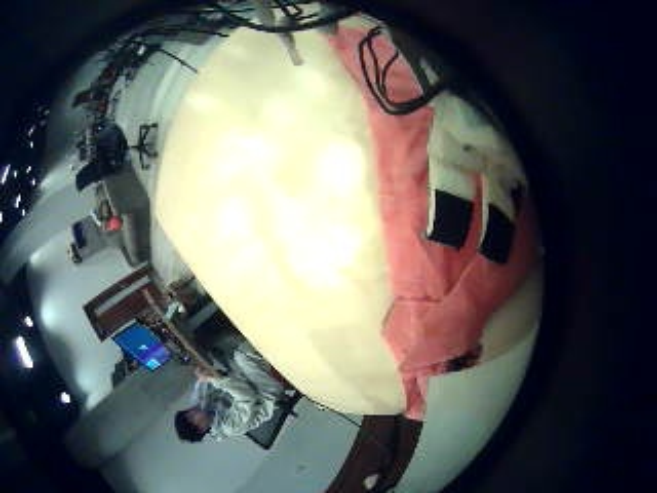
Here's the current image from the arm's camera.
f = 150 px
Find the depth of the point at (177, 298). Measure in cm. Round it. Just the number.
222
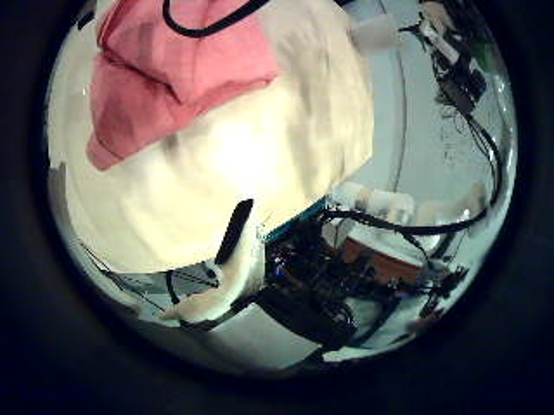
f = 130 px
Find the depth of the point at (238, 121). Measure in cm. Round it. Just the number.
21
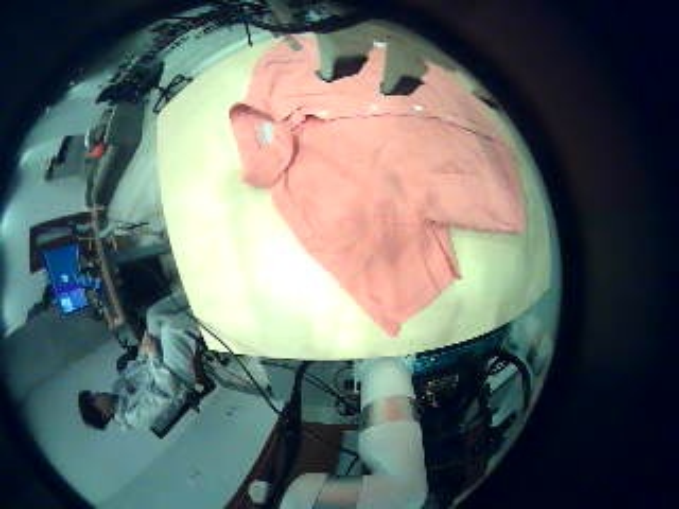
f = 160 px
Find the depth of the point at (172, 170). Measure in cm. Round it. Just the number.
28
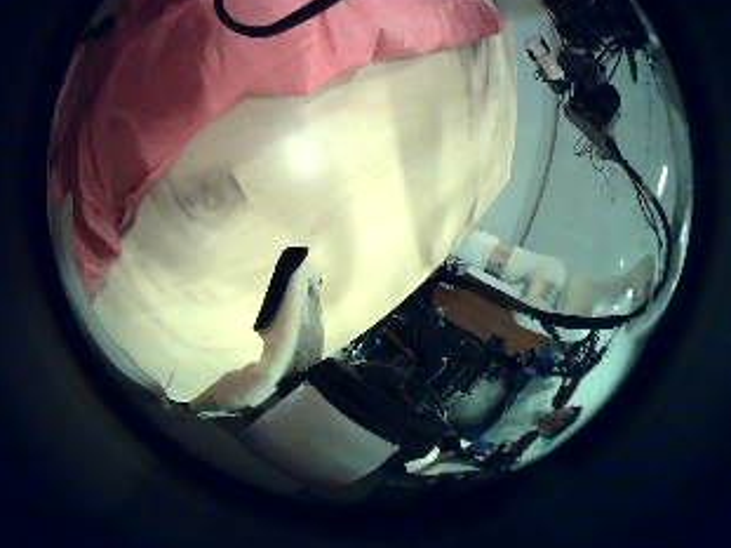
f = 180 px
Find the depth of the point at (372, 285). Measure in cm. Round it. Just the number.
25
